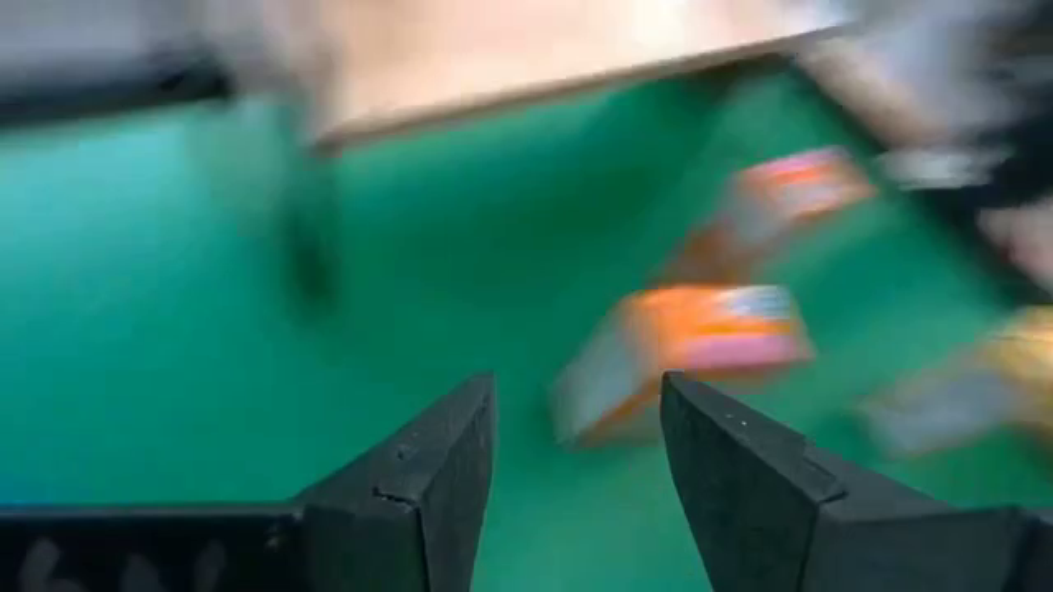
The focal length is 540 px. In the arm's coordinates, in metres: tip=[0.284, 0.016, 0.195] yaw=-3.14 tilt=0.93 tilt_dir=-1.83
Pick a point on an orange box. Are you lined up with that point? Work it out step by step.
Orange box: at (675, 344)
Spot straight below the gripper: (423, 527)
Error right in the picture ≈ 0.081 m
Error up in the picture ≈ 0.061 m
Picture right, in the arm's axes = (cos(yaw), sin(yaw)) = (cos(-3.14), sin(-3.14)) = (-1.000, -0.002)
Picture up, in the arm's axes = (-sin(yaw), cos(yaw)) = (0.002, -1.000)
Move = error right × picture right + error up × picture up = 0.081 × (-1.000, -0.002) + 0.061 × (0.002, -1.000) = (-0.081, -0.061) m
Target = tip + move = (0.284, 0.016) + (-0.081, -0.061) = (0.203, -0.045) m
Distance to move = √((-0.081)² + (-0.061)²) = 0.101 m
Lined up (within 0.02 m)? 0.101 ≥ 0.02, so no
